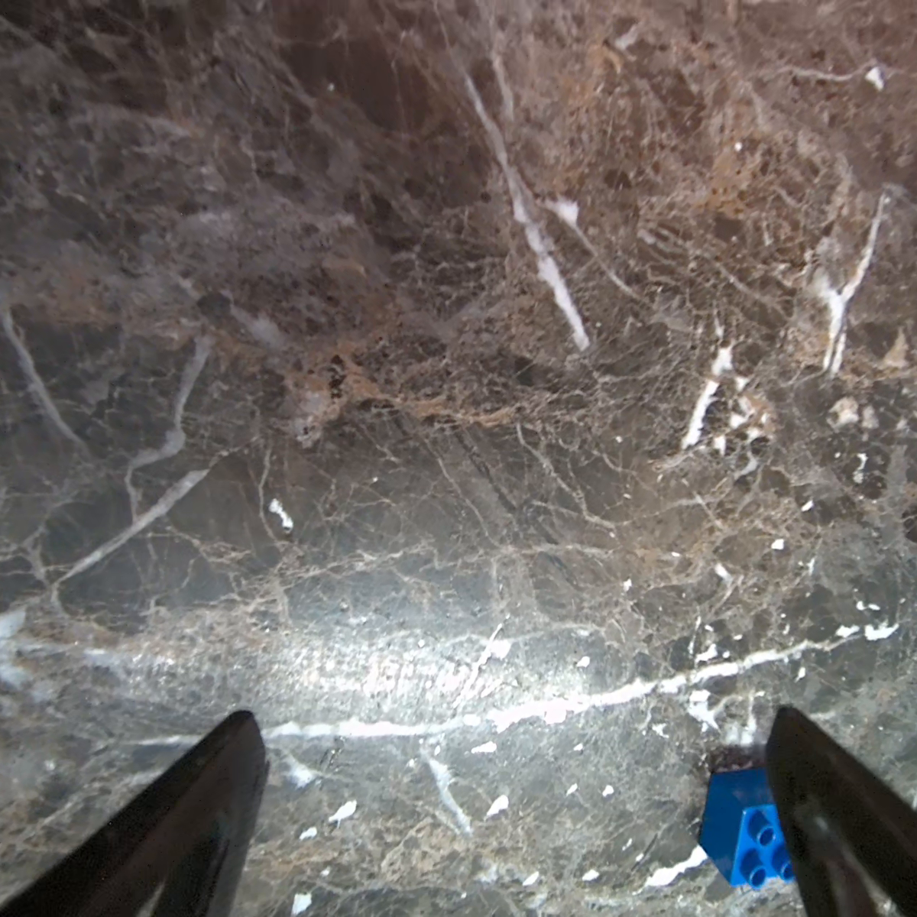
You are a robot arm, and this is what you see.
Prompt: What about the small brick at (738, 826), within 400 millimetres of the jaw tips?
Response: yes

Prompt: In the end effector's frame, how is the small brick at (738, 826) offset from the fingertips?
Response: 89 millimetres to the right; 129 millimetres down; 55 millimetres forward

